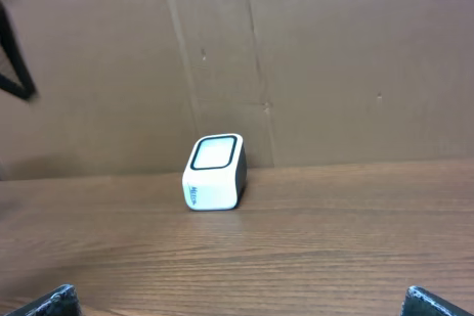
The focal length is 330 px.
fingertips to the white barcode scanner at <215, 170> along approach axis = 0.414m
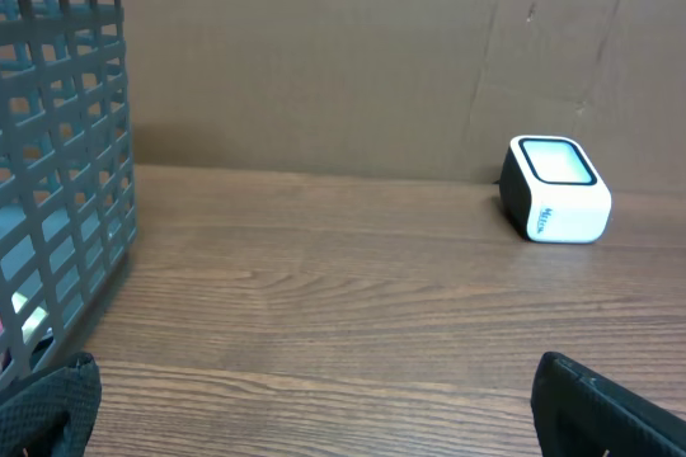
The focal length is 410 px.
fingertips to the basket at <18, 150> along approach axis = 0.118m
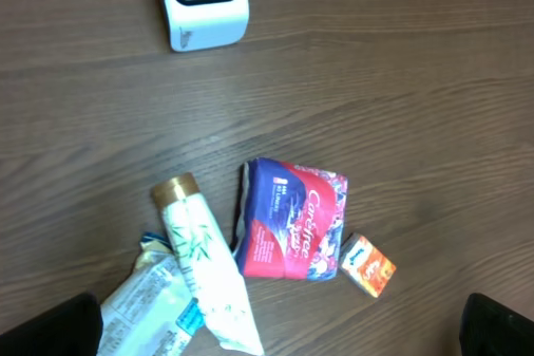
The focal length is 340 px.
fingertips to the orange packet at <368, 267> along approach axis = 0.295m
